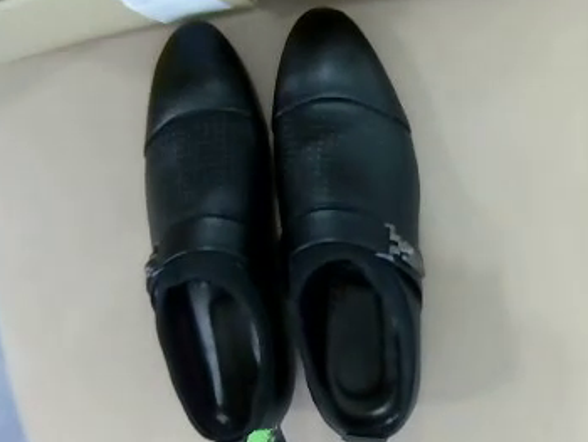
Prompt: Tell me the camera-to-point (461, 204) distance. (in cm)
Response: 40.8

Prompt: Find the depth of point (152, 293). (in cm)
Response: 34.4

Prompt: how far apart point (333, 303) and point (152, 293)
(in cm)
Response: 10.5

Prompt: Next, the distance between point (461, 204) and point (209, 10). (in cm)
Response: 21.6

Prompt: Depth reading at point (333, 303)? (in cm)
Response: 35.0

